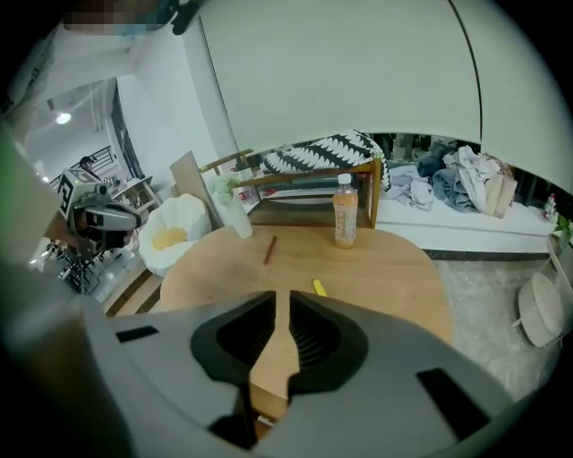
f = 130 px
sensor-to-spot at (388, 207) distance: 63.9 centimeters
the spot at (286, 290) camera depth: 33.9 centimeters
the spot at (209, 217) depth: 127.7 centimeters
the spot at (227, 271) compared to the spot at (239, 190), nearer: the spot at (227, 271)
farthest of the spot at (224, 143) and the spot at (265, 246): the spot at (224, 143)
